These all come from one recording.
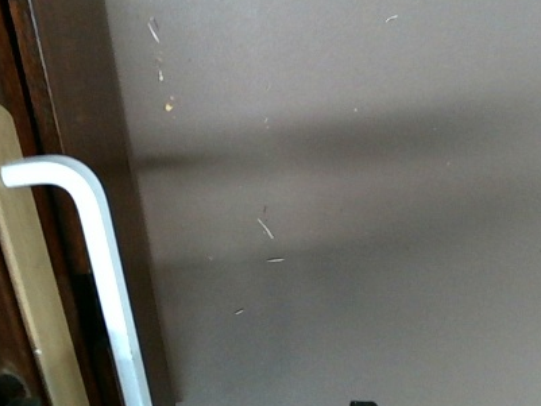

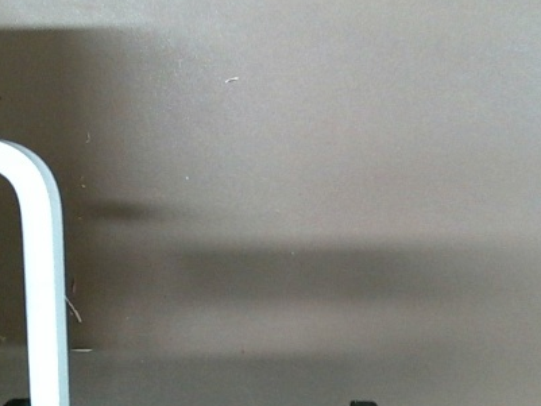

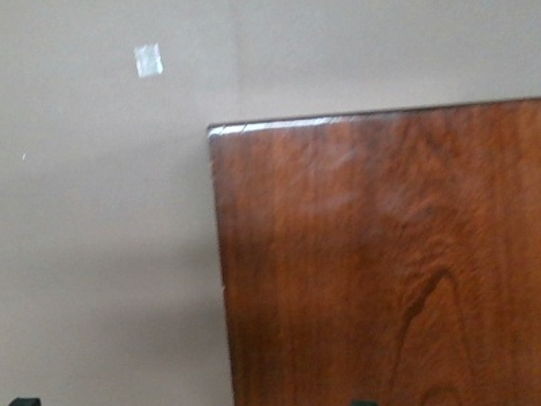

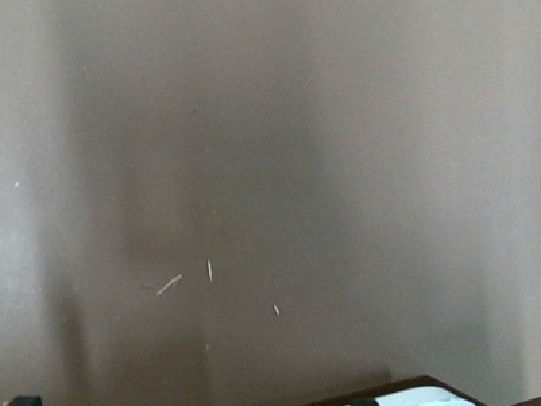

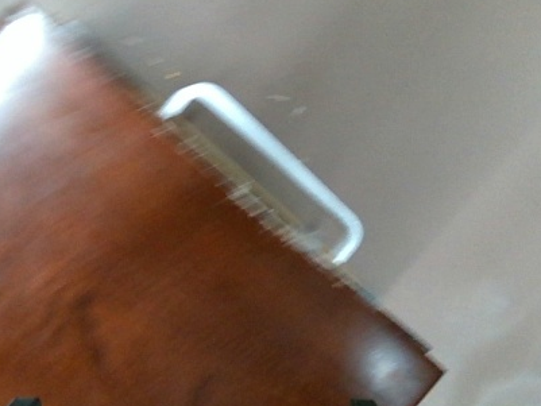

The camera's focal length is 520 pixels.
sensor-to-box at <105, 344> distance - 28.7 cm
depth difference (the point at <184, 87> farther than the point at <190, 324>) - 17.0 cm
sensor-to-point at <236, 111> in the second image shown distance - 27.3 cm
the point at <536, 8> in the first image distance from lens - 31.3 cm
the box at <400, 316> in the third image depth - 38.3 cm
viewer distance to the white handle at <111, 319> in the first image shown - 18.7 cm
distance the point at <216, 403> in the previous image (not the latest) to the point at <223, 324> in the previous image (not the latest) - 4.7 cm
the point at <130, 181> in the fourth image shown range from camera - 27.9 cm
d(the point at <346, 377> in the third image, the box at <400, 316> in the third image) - 5.9 cm
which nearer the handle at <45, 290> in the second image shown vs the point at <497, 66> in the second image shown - the handle at <45, 290> in the second image shown
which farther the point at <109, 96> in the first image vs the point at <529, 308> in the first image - the point at <529, 308> in the first image
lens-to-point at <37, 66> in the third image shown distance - 53.0 cm
